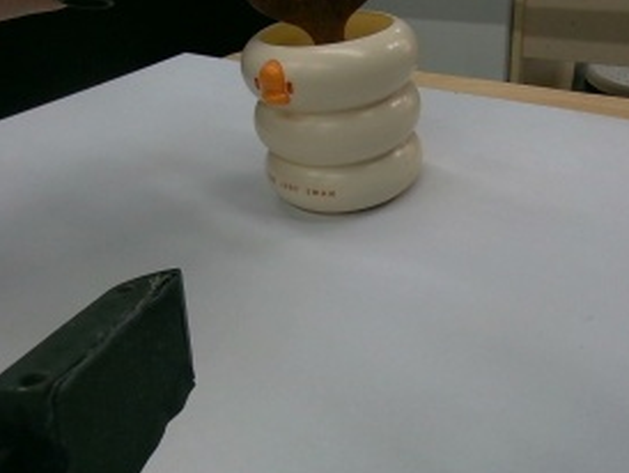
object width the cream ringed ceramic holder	9.6 cm
